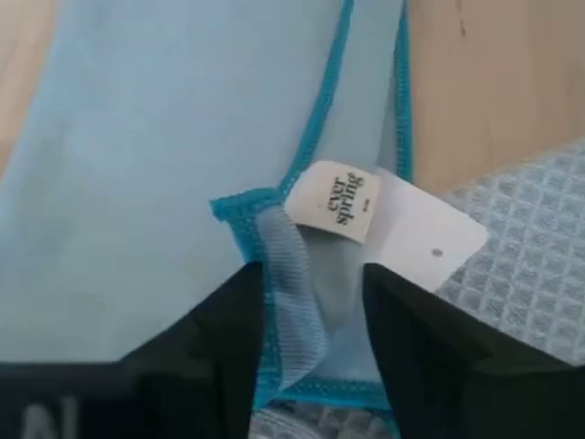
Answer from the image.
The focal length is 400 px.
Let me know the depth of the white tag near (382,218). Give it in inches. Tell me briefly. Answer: Somewhere near 5.7 in.
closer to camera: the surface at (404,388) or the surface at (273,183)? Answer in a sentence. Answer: The surface at (404,388) is closer.
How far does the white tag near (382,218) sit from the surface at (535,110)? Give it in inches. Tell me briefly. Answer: Roughly 2.9 in in a straight line.
